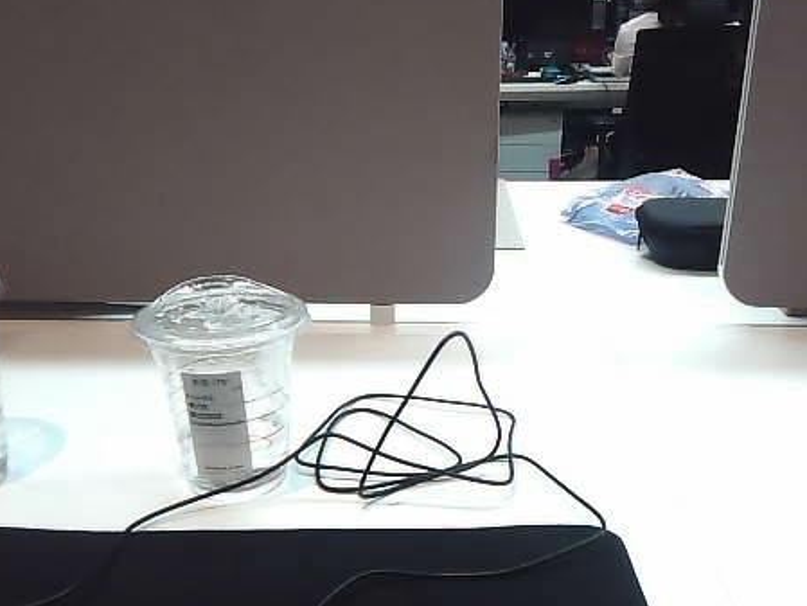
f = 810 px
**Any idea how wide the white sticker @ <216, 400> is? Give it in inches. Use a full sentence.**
The white sticker @ <216, 400> measures 1.2 inches across.

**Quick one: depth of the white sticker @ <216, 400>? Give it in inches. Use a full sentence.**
In camera coordinates, the white sticker @ <216, 400> has a depth of 17.5 inches.

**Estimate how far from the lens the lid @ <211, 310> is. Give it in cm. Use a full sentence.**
From the lens, the lid @ <211, 310> is about 46.3 centimeters away.

